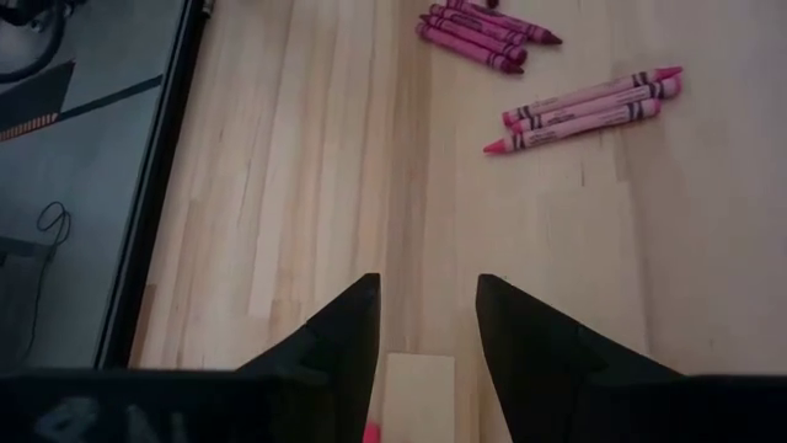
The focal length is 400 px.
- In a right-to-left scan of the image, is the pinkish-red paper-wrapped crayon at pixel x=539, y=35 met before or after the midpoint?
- Before
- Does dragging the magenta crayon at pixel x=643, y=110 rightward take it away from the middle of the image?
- Yes
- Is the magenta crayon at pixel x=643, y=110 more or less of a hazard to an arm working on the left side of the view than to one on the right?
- Less
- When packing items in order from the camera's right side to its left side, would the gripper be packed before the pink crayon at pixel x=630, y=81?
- No
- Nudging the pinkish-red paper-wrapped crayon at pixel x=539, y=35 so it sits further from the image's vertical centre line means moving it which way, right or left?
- Right
